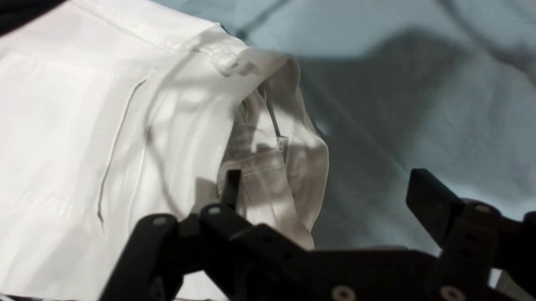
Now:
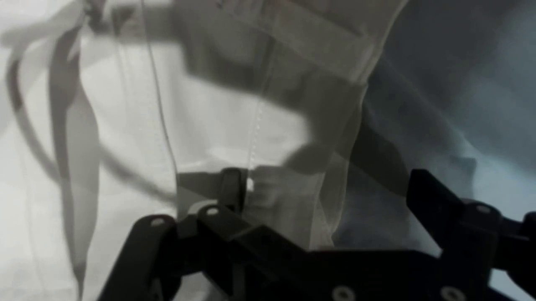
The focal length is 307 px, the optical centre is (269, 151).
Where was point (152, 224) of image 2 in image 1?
on the gripper
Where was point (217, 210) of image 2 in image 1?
on the gripper
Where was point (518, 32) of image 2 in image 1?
[436, 105]
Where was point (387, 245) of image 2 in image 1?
[358, 235]
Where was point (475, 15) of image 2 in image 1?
[408, 95]
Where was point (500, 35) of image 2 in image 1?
[425, 106]
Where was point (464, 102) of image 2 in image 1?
[405, 145]
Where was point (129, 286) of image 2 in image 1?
on the gripper
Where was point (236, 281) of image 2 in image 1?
on the gripper
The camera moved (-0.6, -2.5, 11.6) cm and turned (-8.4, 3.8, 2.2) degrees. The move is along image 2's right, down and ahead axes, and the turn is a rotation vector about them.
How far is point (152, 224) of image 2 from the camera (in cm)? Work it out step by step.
In image 1: it moves with the camera, so can't triangulate
Depth ~ 10.4 cm
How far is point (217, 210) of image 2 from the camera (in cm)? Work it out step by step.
In image 1: it moves with the camera, so can't triangulate
Depth ~ 11.5 cm
